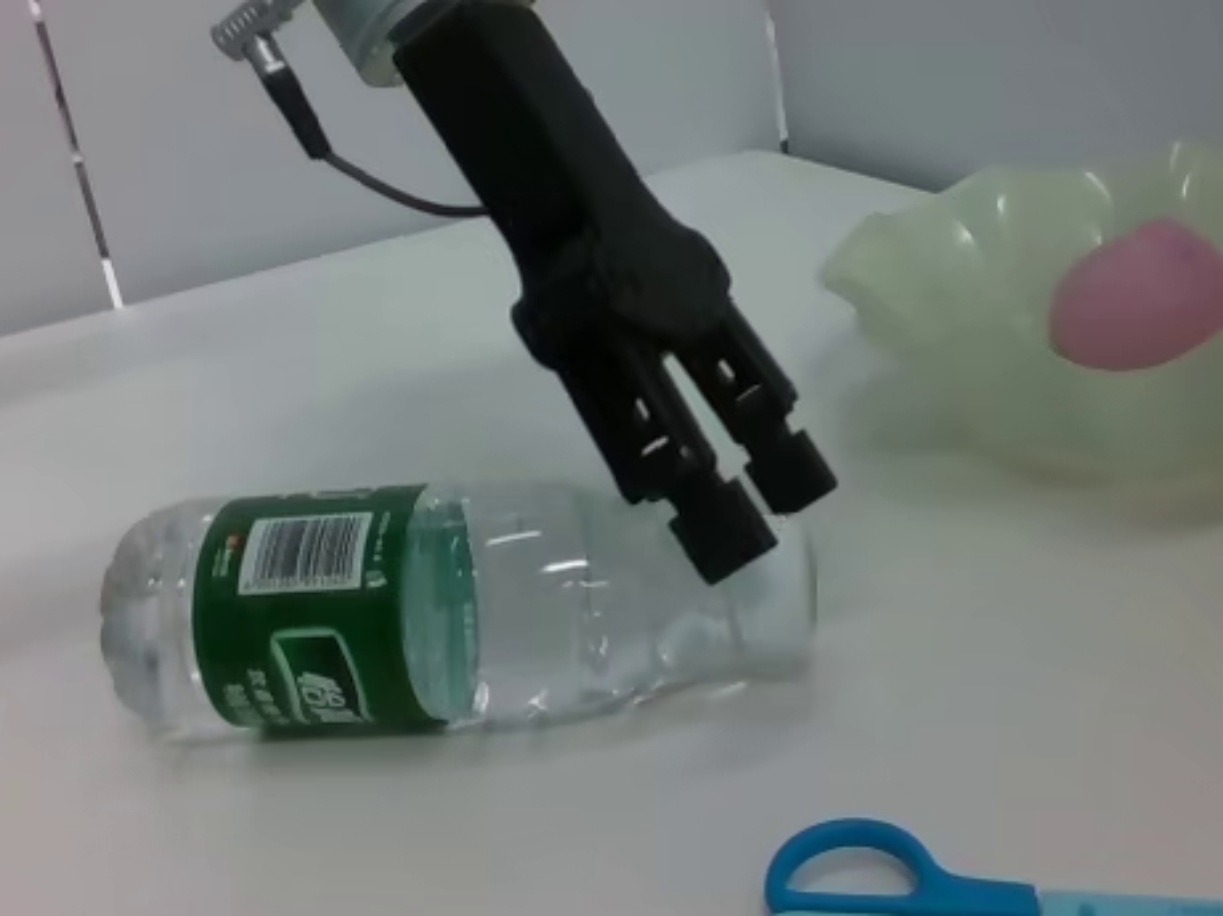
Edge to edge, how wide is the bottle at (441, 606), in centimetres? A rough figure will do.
6 centimetres.
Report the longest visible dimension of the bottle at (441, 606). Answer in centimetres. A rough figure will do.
18 centimetres.
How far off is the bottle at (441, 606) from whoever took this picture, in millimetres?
396 millimetres.
